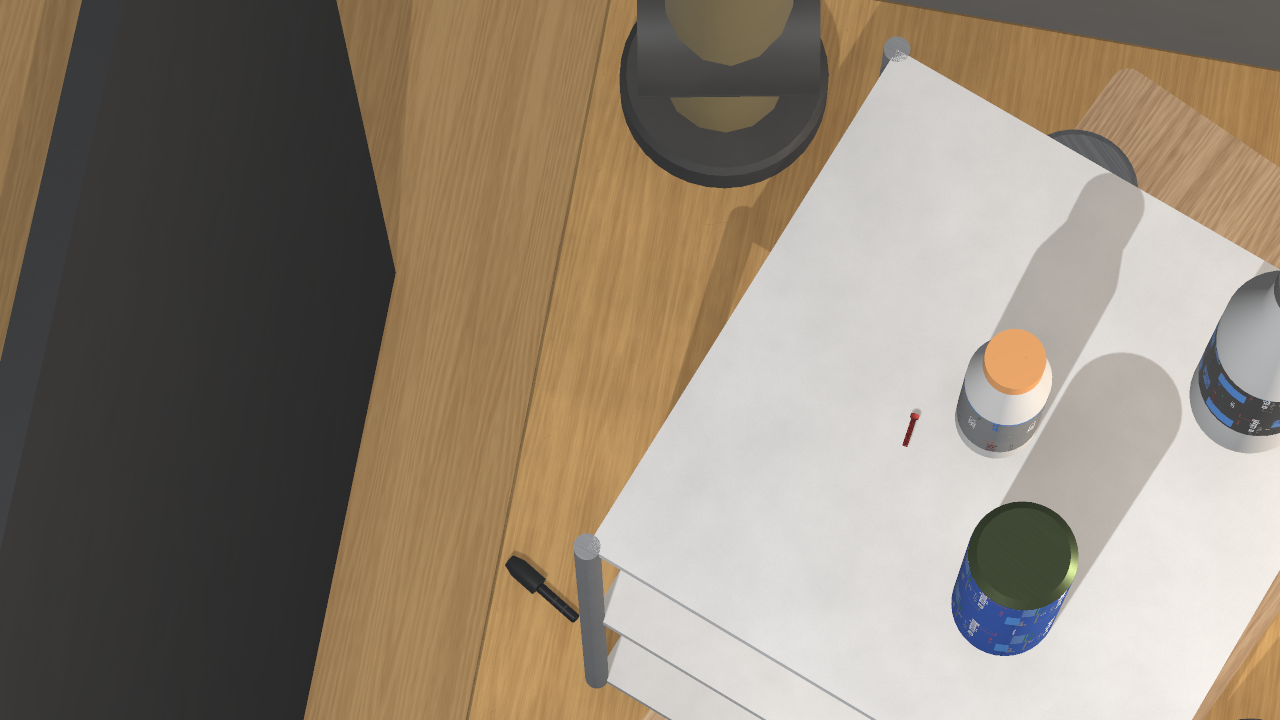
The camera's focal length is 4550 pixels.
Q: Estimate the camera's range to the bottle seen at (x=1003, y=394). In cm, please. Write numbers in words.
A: Two hundred twenty-one centimetres
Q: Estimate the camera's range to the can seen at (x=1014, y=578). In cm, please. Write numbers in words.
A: Two hundred seventeen centimetres
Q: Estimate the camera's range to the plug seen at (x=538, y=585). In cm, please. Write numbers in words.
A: Two hundred sixty-nine centimetres
